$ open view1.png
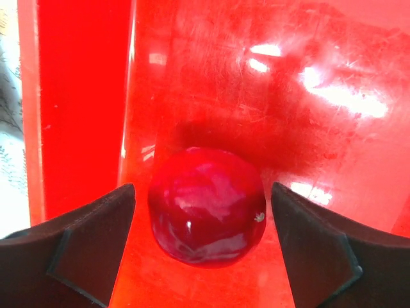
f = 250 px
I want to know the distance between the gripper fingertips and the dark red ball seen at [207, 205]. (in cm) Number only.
1.7
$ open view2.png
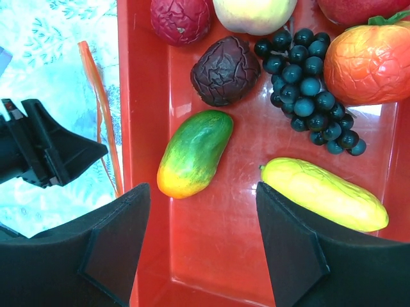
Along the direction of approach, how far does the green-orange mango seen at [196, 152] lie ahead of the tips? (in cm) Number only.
9.6
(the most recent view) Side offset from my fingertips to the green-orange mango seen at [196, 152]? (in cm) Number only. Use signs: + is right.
-0.9
